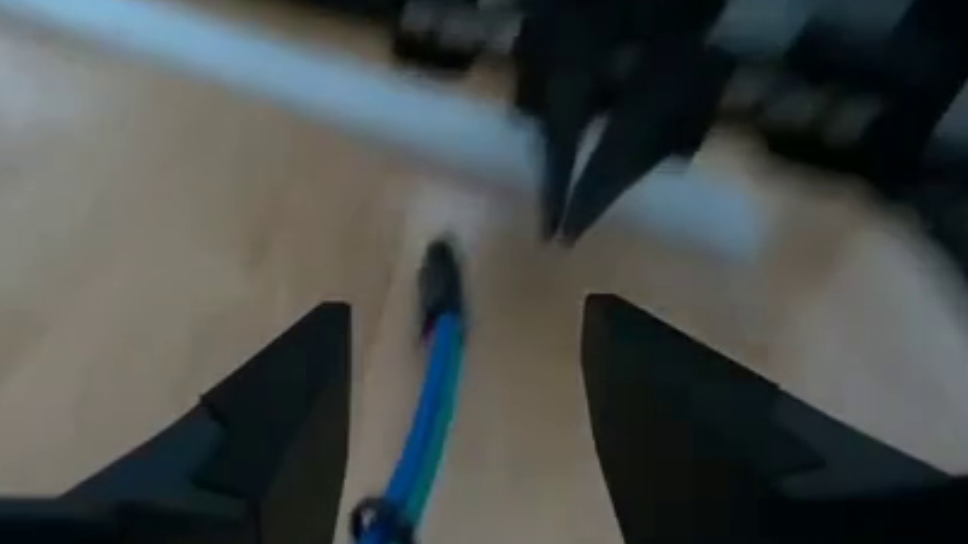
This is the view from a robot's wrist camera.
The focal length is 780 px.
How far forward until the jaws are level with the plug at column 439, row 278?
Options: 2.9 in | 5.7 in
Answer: 5.7 in
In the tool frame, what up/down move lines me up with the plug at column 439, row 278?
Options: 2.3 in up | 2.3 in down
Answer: 2.3 in down
